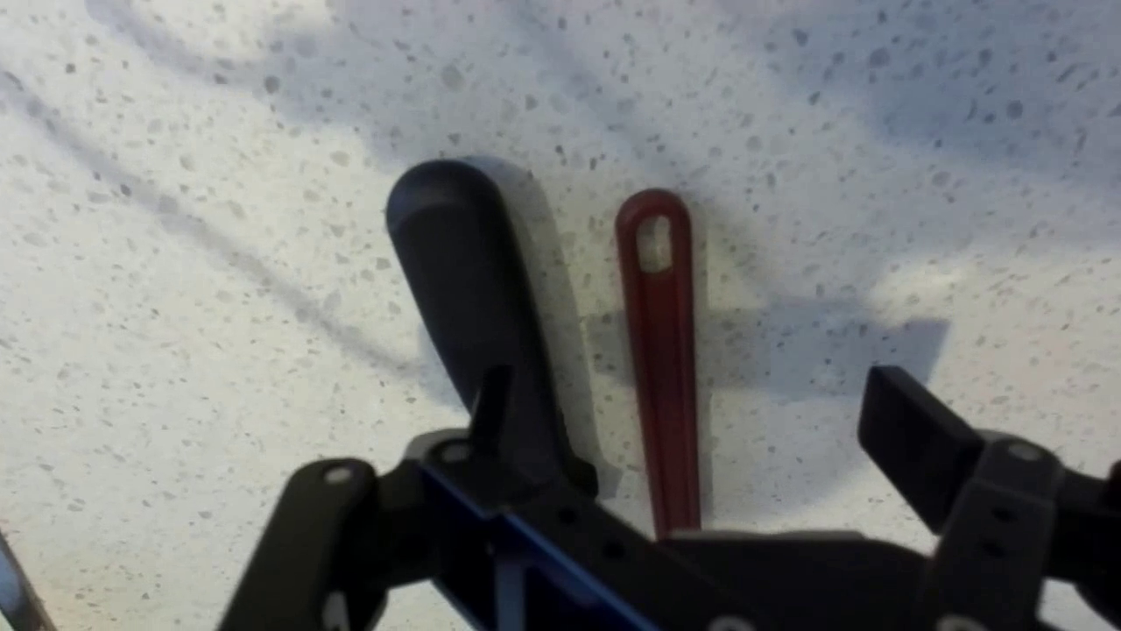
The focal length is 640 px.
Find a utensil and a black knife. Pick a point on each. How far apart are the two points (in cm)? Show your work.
Utensil: pixel (658, 377), depth ≈ 19.2 cm
Black knife: pixel (468, 280), depth ≈ 15.6 cm
Gap across the image ≈ 5.8 cm
Depth gap = 19.2 - 15.6 = 3.6 cm
Total distance = √(gap across the image² + depth gap²) = √(5.8² + 3.6²) = 6.8 cm
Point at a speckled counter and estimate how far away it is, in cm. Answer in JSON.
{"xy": [192, 377], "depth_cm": 19.4}
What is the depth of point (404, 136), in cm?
15.5
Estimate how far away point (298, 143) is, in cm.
15.5
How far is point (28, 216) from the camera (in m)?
0.16
